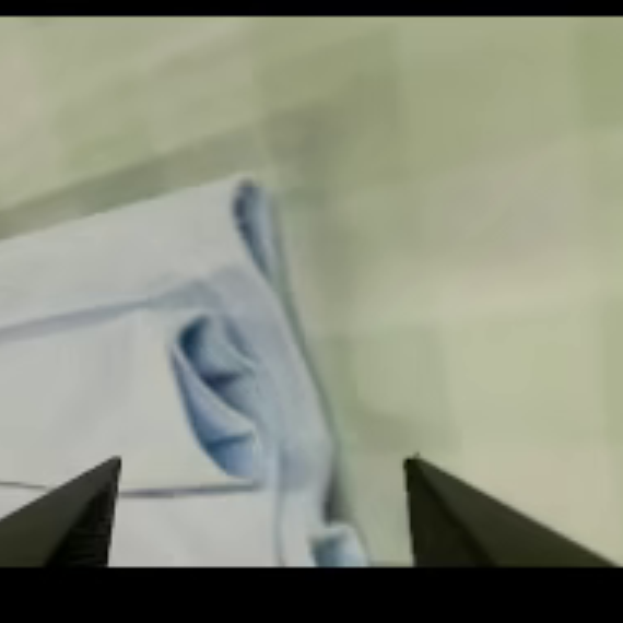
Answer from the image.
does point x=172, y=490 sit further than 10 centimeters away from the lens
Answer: Yep.
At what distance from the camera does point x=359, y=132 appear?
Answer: Approx. 20.1 centimeters.
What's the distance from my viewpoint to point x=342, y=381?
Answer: Approx. 23.1 centimeters.
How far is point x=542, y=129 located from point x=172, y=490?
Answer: Approx. 18.9 centimeters.
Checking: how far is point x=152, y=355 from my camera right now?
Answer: Approx. 26.7 centimeters.
